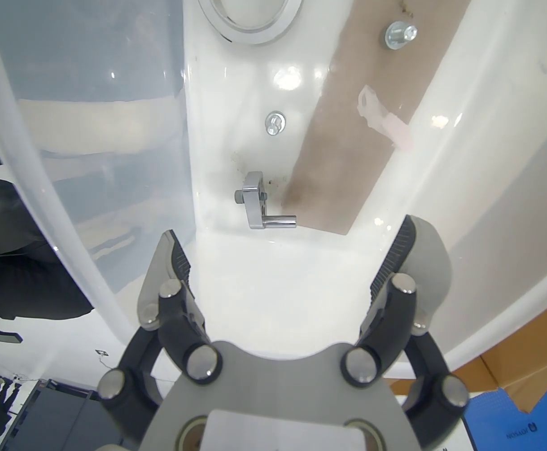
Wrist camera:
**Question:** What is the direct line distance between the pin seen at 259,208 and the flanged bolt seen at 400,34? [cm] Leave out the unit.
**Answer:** 12.1

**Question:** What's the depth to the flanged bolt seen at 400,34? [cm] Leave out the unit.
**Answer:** 9.5

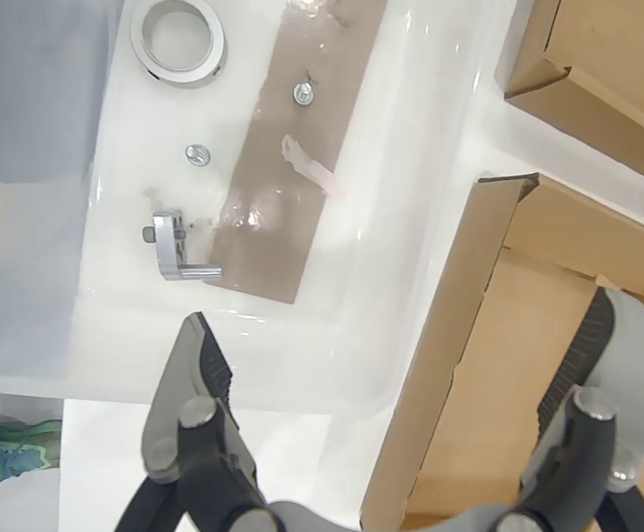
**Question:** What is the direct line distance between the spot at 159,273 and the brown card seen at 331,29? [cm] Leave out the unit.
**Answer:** 19.3

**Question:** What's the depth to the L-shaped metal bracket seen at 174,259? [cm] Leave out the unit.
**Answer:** 23.0

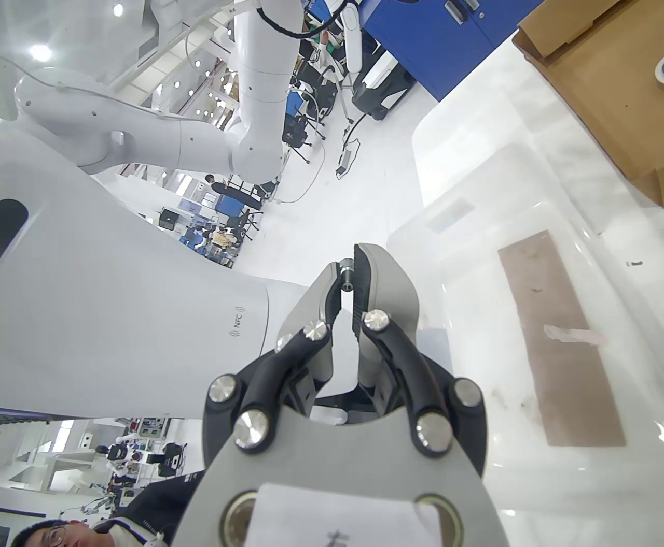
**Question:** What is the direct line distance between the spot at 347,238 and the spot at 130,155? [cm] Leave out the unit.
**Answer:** 185.2

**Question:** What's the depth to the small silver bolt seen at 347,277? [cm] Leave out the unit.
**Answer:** 11.9

